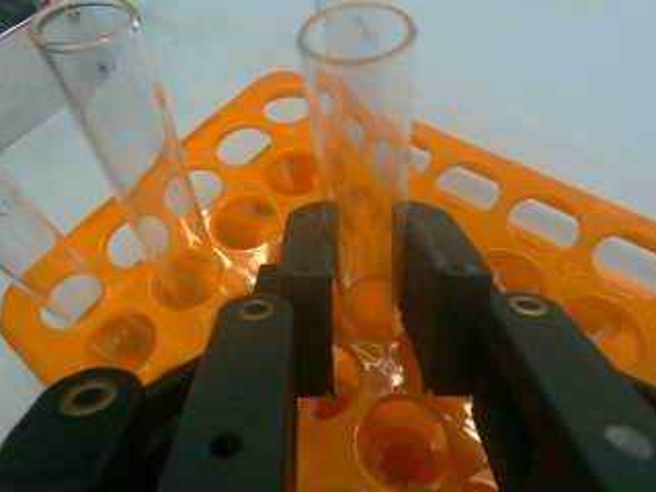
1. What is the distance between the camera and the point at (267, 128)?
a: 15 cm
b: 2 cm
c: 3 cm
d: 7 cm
a
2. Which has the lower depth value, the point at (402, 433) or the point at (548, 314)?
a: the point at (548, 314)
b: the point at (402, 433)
a
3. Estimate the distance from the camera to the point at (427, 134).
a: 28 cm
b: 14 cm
b
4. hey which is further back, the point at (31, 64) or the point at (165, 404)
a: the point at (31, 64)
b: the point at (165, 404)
a
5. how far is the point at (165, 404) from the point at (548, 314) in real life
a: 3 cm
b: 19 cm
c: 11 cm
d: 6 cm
d
